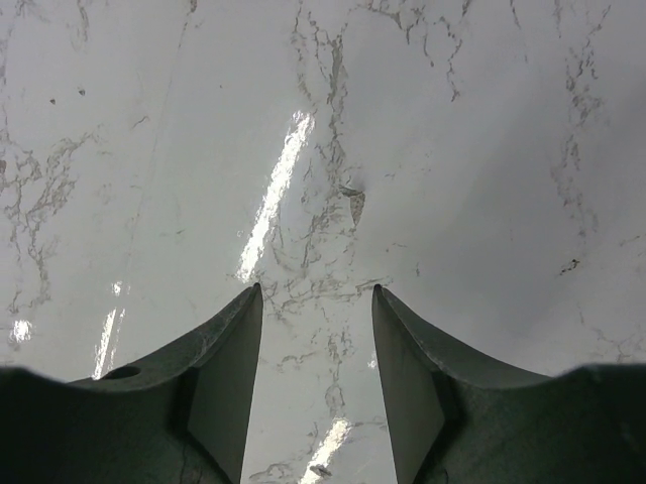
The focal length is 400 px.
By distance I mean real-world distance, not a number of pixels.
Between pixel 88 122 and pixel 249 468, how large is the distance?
0.232 meters

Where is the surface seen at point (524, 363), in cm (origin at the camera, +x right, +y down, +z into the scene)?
(9.4, 5.6, 18.1)

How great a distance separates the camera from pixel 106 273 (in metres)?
0.246

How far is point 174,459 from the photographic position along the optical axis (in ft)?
0.212

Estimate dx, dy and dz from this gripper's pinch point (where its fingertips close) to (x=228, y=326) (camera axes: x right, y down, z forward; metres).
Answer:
(-0.023, 0.001, -0.044)

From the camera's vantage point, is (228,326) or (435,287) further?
(435,287)

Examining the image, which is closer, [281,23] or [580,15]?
[580,15]

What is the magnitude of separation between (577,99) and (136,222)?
223mm

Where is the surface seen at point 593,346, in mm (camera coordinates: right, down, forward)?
(118, 45, 170)

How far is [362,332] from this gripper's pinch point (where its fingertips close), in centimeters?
6.3

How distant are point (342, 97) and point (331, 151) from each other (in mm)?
24

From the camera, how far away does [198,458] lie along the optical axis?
75 millimetres

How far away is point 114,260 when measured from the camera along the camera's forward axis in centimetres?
24.1

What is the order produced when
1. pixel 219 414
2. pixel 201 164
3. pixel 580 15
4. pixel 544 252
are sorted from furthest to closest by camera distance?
pixel 201 164 > pixel 544 252 > pixel 580 15 > pixel 219 414

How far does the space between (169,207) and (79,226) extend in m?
0.071

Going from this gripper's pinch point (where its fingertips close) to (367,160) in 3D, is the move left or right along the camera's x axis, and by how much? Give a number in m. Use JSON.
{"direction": "right", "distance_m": 0.023}

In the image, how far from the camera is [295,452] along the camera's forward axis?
0.777 feet

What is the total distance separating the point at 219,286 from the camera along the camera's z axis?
8.73 inches

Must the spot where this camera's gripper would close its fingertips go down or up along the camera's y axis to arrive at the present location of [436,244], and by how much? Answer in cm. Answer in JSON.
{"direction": "up", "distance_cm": 2.0}

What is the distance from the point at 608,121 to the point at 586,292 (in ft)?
0.227

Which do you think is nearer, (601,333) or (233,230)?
(601,333)

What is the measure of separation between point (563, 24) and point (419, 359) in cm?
13.9

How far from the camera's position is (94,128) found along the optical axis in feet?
0.720

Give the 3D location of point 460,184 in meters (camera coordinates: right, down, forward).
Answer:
(0.060, -0.025, 0.169)

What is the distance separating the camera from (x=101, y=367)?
27.0cm

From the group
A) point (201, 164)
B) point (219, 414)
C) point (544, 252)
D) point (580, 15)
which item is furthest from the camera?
point (201, 164)

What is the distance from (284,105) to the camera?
183 mm
